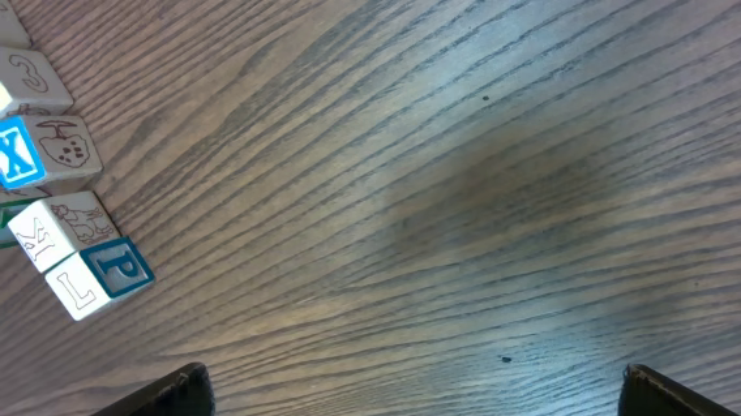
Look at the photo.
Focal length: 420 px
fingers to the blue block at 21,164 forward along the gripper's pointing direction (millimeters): 124
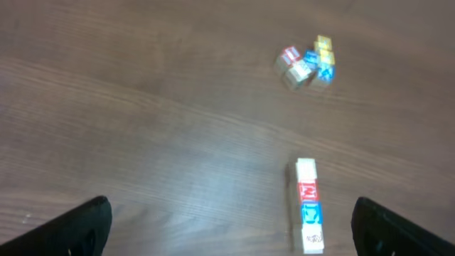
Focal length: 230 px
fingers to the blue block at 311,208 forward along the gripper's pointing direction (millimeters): 170
